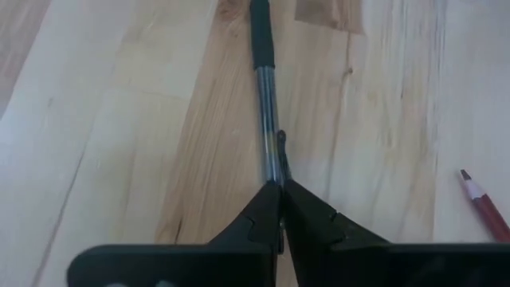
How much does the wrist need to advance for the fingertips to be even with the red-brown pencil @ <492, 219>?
1.3 centimetres.
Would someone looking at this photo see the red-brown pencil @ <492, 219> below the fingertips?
Yes.
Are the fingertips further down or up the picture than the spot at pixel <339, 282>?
Up.
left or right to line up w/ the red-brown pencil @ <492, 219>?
Right.
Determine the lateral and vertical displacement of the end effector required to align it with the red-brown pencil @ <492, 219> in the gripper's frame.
Right 10.9 centimetres, down 2.6 centimetres.
